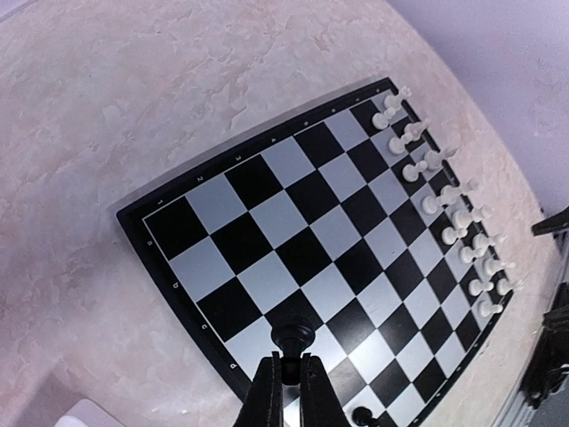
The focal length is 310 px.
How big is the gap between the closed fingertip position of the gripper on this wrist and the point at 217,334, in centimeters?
10.7

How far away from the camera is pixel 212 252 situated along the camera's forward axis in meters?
0.199

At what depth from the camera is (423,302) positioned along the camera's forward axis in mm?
241

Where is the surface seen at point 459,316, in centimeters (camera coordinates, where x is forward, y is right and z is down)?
(25.1, 16.1, 9.5)

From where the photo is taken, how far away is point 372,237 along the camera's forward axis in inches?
9.40

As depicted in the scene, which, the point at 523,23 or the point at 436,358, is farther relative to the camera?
the point at 523,23

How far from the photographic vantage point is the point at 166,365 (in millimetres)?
186

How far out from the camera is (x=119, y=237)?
0.197m

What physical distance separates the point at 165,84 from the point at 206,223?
128 millimetres

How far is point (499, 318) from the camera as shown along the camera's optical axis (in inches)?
10.72

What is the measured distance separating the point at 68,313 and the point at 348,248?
20.8 centimetres

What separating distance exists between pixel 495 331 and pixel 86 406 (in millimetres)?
397

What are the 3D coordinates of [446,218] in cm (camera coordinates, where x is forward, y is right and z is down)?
(27.0, 15.2, 0.4)

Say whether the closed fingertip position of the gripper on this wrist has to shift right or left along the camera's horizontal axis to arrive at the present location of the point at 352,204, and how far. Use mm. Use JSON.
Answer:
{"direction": "right", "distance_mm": 51}

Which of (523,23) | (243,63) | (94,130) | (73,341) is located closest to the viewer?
(73,341)

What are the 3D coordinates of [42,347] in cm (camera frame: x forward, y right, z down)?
(15.9, -17.0, 9.3)

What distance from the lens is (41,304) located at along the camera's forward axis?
167mm

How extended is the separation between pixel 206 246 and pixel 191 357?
0.255ft

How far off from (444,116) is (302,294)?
0.911 feet

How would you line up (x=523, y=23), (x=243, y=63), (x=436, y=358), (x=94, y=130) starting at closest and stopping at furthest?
(x=94, y=130) < (x=436, y=358) < (x=243, y=63) < (x=523, y=23)

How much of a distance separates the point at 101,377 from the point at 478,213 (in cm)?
35.5

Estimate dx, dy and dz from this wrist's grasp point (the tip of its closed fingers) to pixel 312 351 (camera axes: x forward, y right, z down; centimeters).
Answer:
(10.8, 1.7, 4.4)

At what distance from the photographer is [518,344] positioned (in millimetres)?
296

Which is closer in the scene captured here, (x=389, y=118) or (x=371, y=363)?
(x=371, y=363)

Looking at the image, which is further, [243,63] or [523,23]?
[523,23]

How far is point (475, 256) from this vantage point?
260 millimetres

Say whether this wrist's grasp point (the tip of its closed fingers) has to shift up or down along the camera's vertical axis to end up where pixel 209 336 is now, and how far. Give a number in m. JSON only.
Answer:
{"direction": "down", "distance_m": 0.027}
